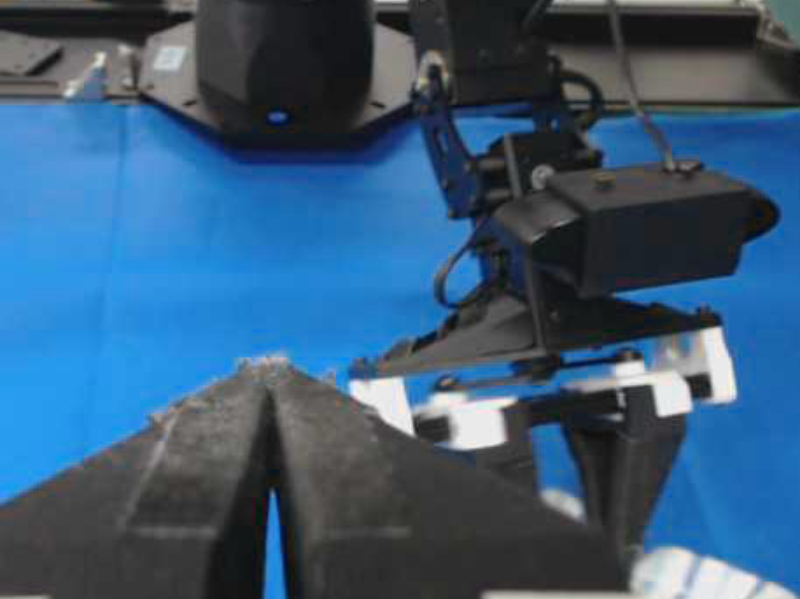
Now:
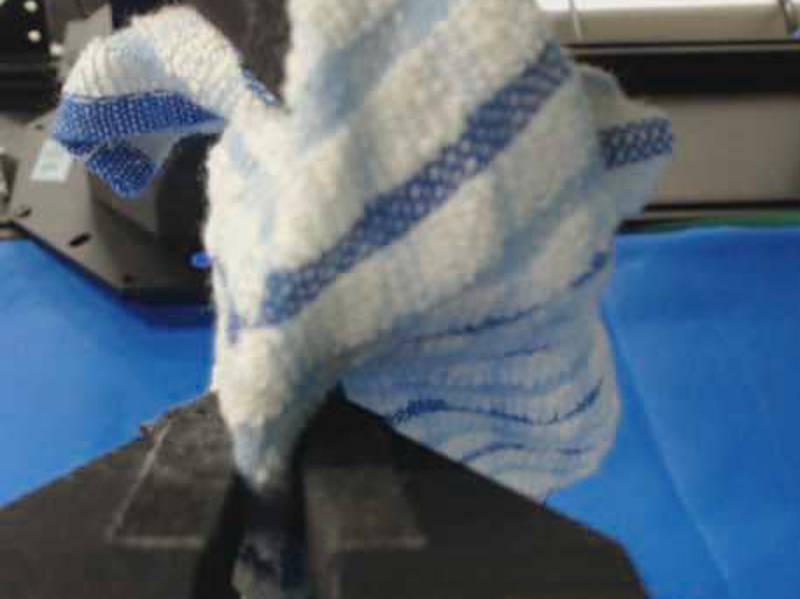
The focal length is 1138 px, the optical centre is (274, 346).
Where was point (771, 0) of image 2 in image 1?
out of view
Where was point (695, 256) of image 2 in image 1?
[640, 134]
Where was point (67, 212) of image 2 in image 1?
[180, 87]
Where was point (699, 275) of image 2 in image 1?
[642, 145]
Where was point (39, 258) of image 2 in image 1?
[159, 116]
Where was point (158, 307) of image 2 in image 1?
[245, 150]
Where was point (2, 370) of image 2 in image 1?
[134, 180]
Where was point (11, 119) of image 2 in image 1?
[131, 42]
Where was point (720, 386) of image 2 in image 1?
hidden
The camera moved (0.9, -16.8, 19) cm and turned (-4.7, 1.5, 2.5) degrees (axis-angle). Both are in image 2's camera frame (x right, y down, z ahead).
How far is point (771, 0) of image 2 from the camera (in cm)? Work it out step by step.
In image 1: out of view, so can't triangulate
Depth by eye ≈ 80.9 cm
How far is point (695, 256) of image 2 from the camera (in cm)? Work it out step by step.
In image 1: (640, 134)
Lens distortion: small
Corrected for the turn = (640, 134) rotated by (4.7, -1.5, -2.5) degrees = (602, 22)
Parallax in y = 22 - 256 = -234 px
Pixels from centre = 22 - 346 = -324 px
Depth = (focal length · move down - pixels from centre · move ahead) / parallax = (1138 · (-16.8) - (-324) · 19) / (-234) = (-19118.4 - (-6156)) / (-234) = -12962.4 / (-234) = 55.4 cm
